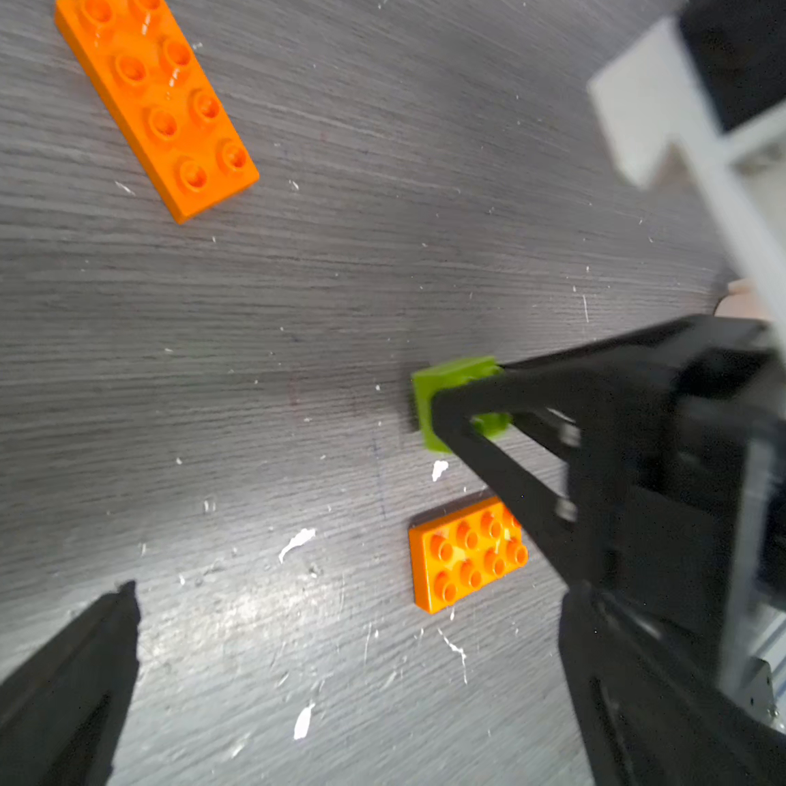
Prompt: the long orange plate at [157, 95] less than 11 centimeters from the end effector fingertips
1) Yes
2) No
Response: 2

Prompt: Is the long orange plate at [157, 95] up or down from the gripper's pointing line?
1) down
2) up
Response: 2

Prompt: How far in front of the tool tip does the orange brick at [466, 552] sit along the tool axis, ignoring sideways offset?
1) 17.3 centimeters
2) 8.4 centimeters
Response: 2

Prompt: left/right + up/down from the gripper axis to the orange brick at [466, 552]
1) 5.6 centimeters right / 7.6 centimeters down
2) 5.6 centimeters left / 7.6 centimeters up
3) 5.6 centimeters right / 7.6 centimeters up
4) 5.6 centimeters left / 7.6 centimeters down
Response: 1

